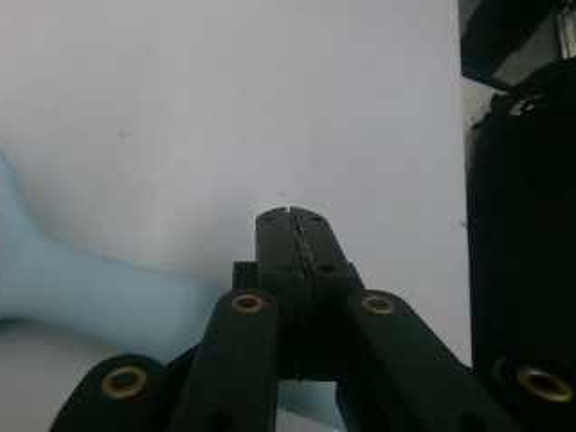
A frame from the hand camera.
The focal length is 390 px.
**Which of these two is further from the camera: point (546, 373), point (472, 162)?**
Point (472, 162)

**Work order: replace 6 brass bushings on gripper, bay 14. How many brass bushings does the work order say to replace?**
6 brass bushings

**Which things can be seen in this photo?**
A black gripper, a pale blue object with a long narrow part, a white surface, and some dark items off to the right.

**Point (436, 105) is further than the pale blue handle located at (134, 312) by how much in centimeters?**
7.3 cm

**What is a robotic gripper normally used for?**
Grasping and holding objects

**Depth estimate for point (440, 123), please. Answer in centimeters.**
16.7 cm

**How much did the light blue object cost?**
The photo can't tell us what the light blue object cost.

